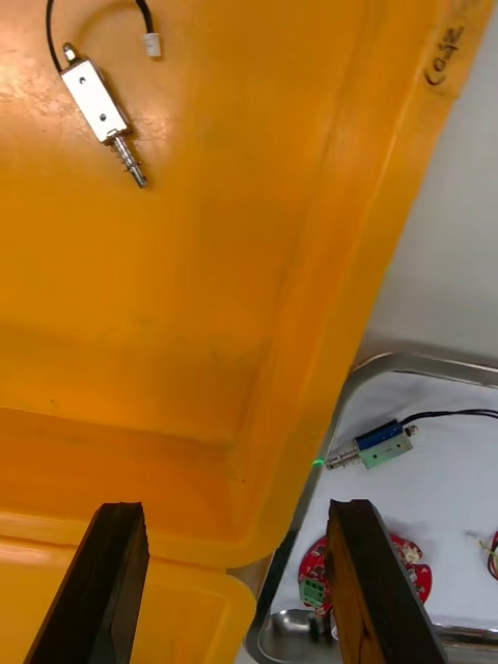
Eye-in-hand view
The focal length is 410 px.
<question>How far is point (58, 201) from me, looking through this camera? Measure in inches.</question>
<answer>~8 in</answer>
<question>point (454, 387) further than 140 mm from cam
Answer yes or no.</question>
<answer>yes</answer>
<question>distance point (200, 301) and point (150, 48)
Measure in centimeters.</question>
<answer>~11 cm</answer>
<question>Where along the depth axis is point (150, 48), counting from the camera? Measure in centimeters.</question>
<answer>~17 cm</answer>
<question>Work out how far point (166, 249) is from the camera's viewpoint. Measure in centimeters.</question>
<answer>~20 cm</answer>
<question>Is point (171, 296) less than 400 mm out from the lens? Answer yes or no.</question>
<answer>yes</answer>
